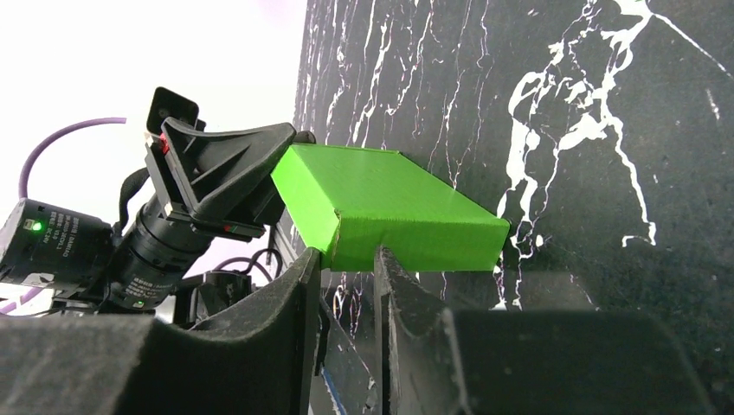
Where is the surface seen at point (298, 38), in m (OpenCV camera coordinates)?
(-0.127, -0.316, 0.681)

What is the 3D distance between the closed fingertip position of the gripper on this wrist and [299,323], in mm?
58

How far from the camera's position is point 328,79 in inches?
18.78

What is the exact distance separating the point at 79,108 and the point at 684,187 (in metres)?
0.755

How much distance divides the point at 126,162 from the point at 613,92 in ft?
2.324

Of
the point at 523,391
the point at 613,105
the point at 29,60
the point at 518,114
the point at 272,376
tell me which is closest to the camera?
the point at 523,391

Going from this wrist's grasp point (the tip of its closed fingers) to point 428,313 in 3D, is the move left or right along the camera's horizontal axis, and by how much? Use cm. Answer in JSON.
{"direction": "right", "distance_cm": 2.1}

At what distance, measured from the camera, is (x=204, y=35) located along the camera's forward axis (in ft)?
2.072

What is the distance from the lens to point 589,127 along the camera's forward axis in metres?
0.136

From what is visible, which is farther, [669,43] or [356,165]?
[356,165]

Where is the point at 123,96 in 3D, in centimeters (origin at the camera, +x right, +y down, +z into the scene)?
(-40.2, -18.9, 61.2)

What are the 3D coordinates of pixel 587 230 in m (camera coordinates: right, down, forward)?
(0.079, 0.007, 0.134)

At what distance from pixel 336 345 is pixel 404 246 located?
0.251 m

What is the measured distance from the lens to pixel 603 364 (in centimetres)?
3.1

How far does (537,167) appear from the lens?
0.514ft

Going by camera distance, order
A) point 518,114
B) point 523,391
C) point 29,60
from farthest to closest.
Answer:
point 29,60 > point 518,114 > point 523,391

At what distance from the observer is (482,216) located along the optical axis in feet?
0.565

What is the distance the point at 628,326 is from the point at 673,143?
10.7cm

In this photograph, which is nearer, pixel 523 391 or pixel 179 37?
pixel 523 391

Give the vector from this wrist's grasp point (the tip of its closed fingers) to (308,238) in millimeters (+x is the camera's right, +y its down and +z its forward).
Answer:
(-18, -6, 18)

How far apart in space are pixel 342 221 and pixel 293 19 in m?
0.644

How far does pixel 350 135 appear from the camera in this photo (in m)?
0.379

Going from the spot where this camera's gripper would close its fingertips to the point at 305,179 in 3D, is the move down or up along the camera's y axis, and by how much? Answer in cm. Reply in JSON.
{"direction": "up", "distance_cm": 3.4}

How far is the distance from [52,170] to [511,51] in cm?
71.7

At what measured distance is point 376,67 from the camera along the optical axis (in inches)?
13.05

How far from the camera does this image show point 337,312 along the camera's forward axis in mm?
376
